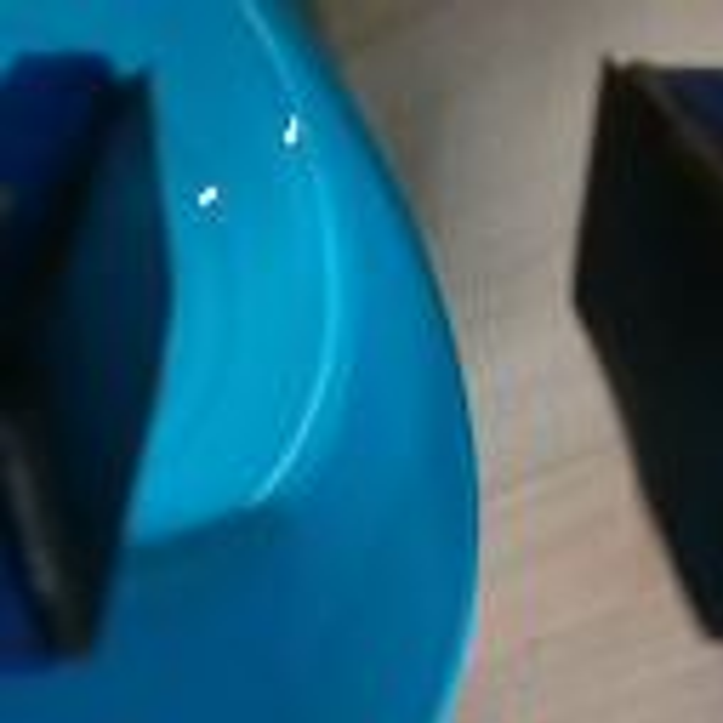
Report the depth value at the blue bowl at pixel (x=259, y=401). In cm, please. Approx. 11.1 centimeters.
How much distance separates the camera from the point at (x=463, y=116) in cm? Approx. 9.8 centimeters.
What's the range from the camera to the point at (x=236, y=111) in cm? Approx. 9.4 centimeters.
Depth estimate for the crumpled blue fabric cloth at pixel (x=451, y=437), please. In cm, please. Not visible.
